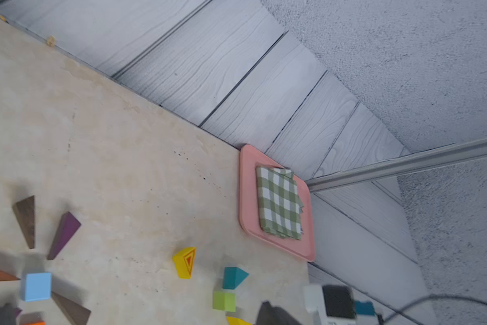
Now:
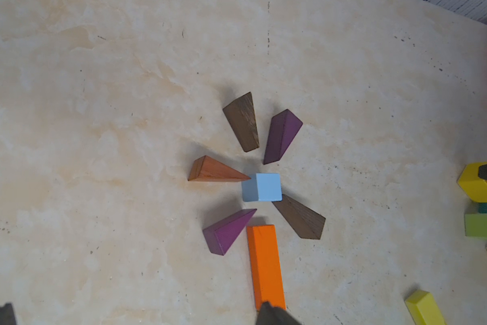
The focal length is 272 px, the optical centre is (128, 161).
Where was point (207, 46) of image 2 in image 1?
[6, 145]
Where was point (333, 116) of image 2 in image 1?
[117, 212]
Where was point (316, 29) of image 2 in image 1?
[112, 138]
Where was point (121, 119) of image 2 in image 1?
out of view
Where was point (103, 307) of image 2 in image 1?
out of view
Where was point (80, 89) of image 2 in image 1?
out of view
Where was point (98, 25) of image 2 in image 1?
out of view
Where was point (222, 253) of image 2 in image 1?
out of view
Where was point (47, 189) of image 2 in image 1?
out of view
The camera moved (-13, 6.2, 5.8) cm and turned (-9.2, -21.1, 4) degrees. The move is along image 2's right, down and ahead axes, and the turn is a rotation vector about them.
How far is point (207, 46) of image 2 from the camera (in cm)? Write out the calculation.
Match in image 1: (6, 145)
Lens distortion: small, but non-square pixels can throw off triangulation
Depth ≈ 35.1 cm
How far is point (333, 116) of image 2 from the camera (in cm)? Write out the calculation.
Match in image 1: (117, 212)
Lens distortion: small
Corrected for the turn = (117, 212) rotated by (9.2, 21.1, -4) degrees = (222, 166)
Parallax in x = 222 − 333 = -111 px
Pixels from centre = 222 − 128 = 94 px
Depth = (focal length × move right − pixels from centre × move ahead) / parallax = (272 × (-13) − 94 × 5.8) / (-111) = (-3536 − 545.2) / (-111) = -4081.2 / (-111) = 36.8 cm
